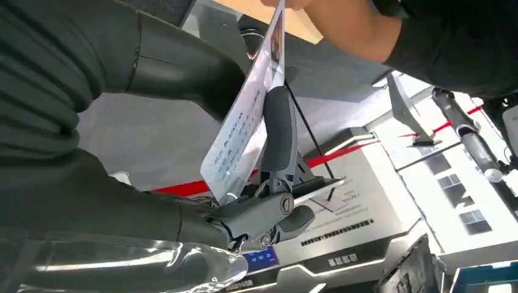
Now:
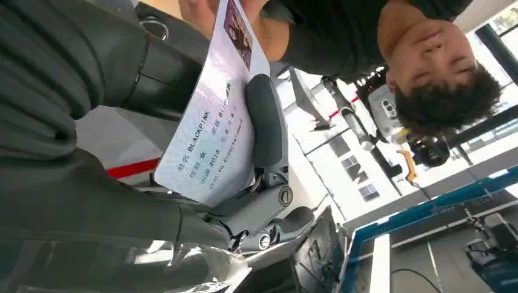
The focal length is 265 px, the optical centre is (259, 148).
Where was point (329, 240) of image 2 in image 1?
[424, 275]
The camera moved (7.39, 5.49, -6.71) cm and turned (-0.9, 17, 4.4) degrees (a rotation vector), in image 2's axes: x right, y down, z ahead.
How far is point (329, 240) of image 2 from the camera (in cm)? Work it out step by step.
Match in image 1: (424, 275)
Lens distortion: small
With the camera's turn undone = (424, 275) rotated by (0.9, -17, -4.4) degrees = (336, 246)
Shift in x = 336 - 329 = 7 px, too small to triangulate
Depth by eye: about 330.4 cm
